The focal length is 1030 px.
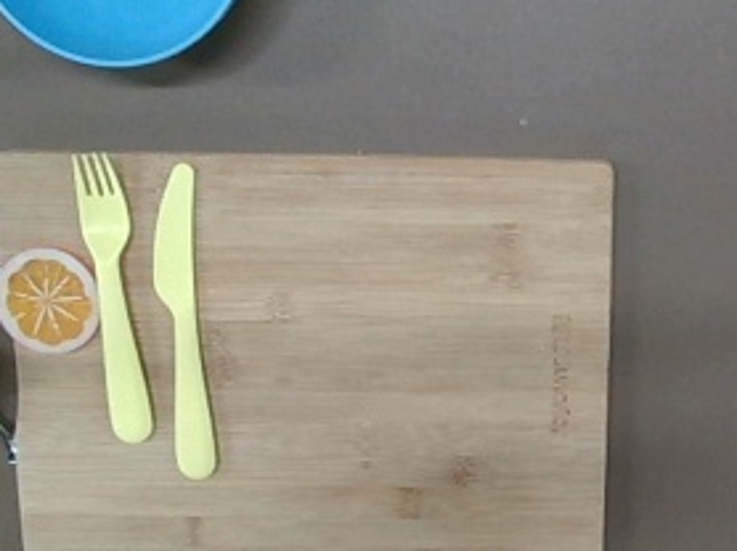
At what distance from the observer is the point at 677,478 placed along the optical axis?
570mm

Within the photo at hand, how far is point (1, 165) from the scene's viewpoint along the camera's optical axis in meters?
0.588

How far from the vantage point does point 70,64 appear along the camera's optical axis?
0.586m

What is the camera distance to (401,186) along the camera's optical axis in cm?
55.6

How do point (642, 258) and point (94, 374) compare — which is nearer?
point (642, 258)

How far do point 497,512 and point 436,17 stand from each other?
10.87 inches

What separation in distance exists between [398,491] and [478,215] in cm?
16.3

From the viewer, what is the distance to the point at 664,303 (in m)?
0.555

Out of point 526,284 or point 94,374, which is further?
point 94,374

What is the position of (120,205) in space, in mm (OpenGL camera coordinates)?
(-128, 37, -577)

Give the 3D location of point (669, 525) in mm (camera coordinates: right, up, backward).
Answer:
(174, -146, -575)

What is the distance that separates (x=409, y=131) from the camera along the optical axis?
1.845 feet

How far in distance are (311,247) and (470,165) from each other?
0.097m

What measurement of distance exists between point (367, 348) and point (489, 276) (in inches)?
3.07

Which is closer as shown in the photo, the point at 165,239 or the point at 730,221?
the point at 730,221

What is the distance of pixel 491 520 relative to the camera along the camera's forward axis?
58.0 centimetres

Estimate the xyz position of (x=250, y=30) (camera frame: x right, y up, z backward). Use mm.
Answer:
(-61, 130, -568)

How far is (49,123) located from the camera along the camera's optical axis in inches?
23.33

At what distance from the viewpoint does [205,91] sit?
577mm

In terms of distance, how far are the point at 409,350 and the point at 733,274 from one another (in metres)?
0.184

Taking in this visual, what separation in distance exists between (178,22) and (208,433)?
221 mm
